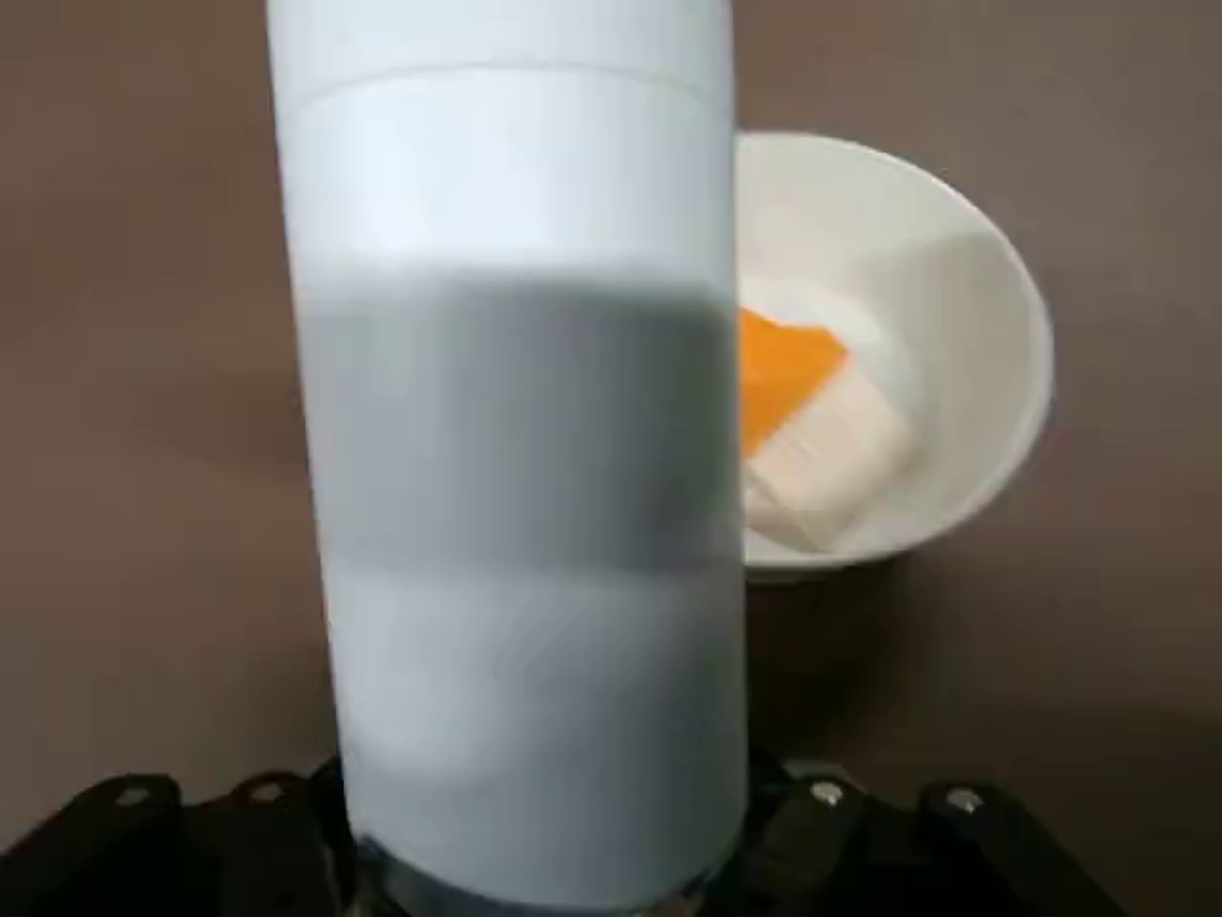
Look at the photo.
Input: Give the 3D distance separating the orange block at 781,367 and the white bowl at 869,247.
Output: 4.2 centimeters
